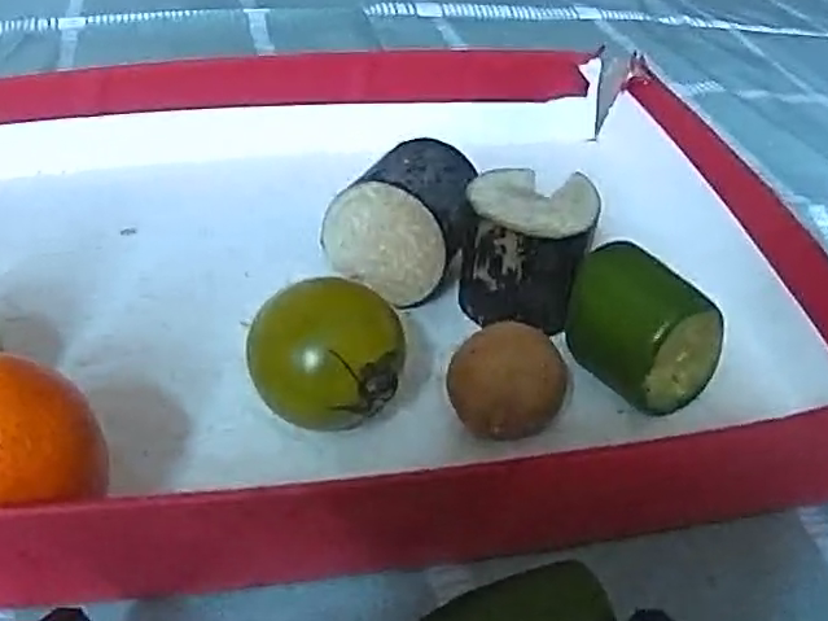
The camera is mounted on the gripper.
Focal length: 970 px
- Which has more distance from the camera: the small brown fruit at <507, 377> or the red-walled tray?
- the red-walled tray
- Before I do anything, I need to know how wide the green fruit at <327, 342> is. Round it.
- approximately 3 cm
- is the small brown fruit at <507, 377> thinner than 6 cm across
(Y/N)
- Y
